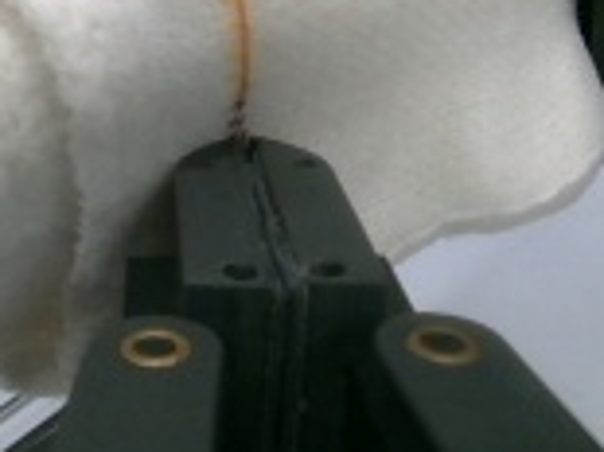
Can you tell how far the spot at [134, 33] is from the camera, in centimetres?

9.3cm

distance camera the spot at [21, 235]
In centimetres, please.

9.6cm

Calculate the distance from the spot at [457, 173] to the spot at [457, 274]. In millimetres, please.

316mm

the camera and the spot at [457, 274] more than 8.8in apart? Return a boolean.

True

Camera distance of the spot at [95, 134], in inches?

3.7in

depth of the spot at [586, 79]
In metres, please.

0.141m

